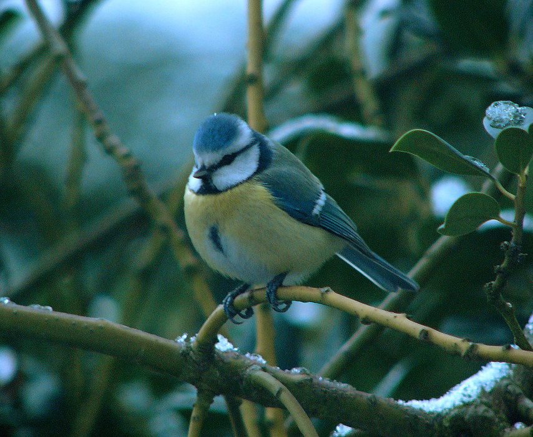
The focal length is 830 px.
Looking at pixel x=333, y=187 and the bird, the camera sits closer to the bird.
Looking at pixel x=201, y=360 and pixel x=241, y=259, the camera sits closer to pixel x=201, y=360.
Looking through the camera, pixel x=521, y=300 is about 33.6 centimeters away.
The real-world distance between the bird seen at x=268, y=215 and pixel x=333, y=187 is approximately 6.6 centimeters.
